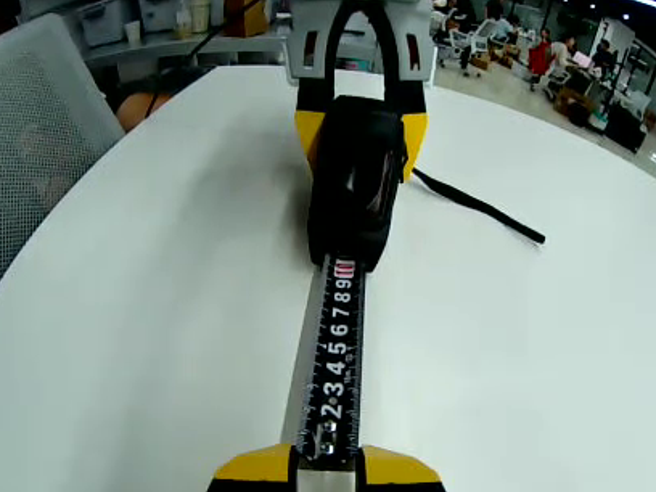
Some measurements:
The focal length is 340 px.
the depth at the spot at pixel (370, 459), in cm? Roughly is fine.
9 centimetres

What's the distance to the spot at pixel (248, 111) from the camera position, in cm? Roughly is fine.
37 centimetres

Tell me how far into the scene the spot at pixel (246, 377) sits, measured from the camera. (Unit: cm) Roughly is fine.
15 centimetres

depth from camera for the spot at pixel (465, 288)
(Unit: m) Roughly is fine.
0.20 metres

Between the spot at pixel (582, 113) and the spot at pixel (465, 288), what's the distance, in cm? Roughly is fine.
438 centimetres

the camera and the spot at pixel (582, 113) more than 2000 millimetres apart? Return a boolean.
true

